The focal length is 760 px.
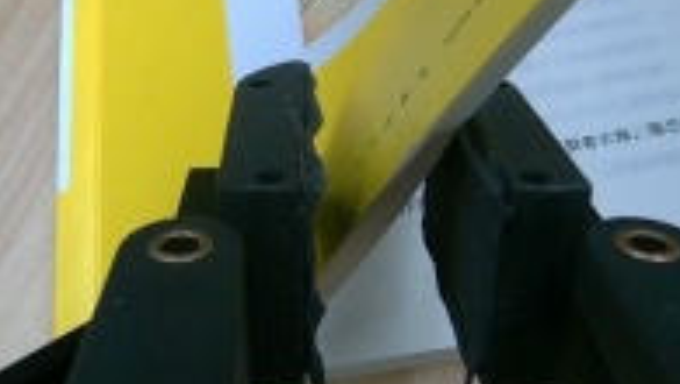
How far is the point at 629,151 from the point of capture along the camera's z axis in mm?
155

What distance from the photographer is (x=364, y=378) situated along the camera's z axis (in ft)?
0.453

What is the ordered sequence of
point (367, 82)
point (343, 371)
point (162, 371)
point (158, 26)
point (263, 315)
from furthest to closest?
point (158, 26) → point (343, 371) → point (367, 82) → point (263, 315) → point (162, 371)

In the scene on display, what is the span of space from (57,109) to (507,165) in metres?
0.120

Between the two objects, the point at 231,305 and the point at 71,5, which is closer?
the point at 231,305

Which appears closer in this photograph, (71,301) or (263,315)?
(263,315)

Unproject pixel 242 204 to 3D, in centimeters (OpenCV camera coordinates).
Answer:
(-1.0, 0.1, 8.1)

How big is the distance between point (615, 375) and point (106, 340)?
1.73 inches

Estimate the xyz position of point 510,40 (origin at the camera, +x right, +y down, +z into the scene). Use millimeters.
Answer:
(18, -16, 78)

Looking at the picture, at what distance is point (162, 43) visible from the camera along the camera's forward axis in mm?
162

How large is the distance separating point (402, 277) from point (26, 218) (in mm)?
78

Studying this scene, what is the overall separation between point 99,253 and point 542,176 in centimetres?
9.6

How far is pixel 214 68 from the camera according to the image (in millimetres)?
151

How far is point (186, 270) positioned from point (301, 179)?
0.018 metres

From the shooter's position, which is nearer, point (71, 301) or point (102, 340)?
point (102, 340)

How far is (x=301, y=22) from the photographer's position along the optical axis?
0.460 feet

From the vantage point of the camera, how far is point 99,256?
0.146 meters

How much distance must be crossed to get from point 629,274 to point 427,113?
29 mm

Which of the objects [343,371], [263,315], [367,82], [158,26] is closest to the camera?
[263,315]

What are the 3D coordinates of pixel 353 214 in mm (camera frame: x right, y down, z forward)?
(2, 3, 101)

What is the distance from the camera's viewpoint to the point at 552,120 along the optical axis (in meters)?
0.158

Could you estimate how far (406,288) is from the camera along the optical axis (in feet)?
0.474

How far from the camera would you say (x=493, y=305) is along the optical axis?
3.21 inches
